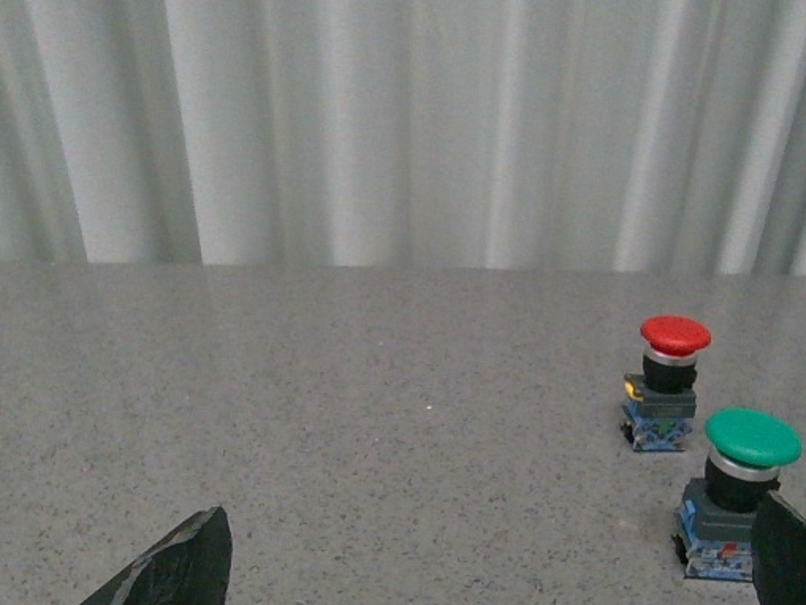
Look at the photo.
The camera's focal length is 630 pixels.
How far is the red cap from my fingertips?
28.8 cm

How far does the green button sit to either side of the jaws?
13.1 cm right

